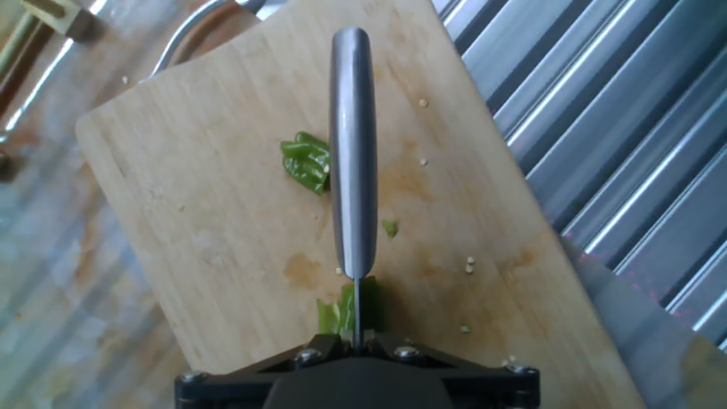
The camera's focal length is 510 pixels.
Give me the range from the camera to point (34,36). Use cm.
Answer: It's about 34.6cm away.
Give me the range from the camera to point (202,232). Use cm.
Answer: It's about 32.2cm away.
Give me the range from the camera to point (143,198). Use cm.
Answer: It's about 32.5cm away.
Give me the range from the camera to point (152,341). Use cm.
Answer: It's about 34.4cm away.
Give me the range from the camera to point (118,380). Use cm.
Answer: It's about 34.6cm away.
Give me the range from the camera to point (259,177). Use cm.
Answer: It's about 31.8cm away.
